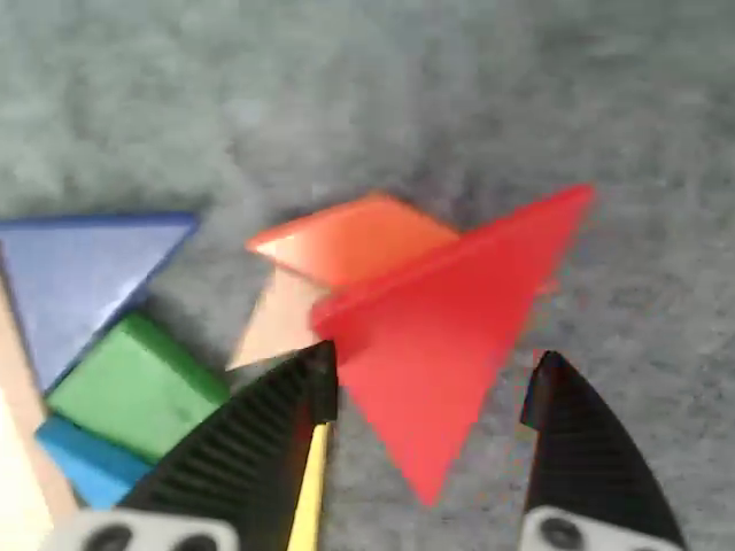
proximity winner the red triangle at (459, 321) vs the spot at (680, 514):
red triangle at (459, 321)
camera-to-spot at (145, 483) distance (centimetres):
8
depth reading for the spot at (670, 158) (centimetres):
12
far object the spot at (238, 340) vs the spot at (207, 111):
spot at (238, 340)
the spot at (458, 264) distance from viewpoint (centimetres):
12
